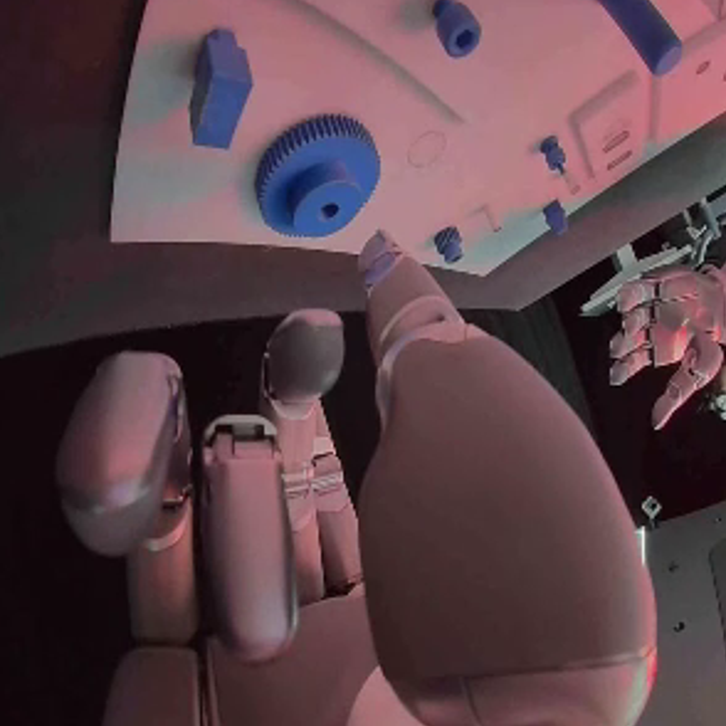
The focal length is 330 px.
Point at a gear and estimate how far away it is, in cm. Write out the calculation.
Location: (314, 176)
Edge pixels: (317, 117), (317, 235)
Span in pixels = 235 - 117 = 118 px
Real span ≈ 4.4 cm
Distance from the camera = focal length · real span / span in pixels = 330 · 4.4 / 118 = 12.3 cm
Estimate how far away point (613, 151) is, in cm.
20.1
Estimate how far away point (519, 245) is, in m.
0.352
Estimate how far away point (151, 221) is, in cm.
12.4
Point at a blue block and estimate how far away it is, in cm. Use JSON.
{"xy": [221, 85], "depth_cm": 6.7}
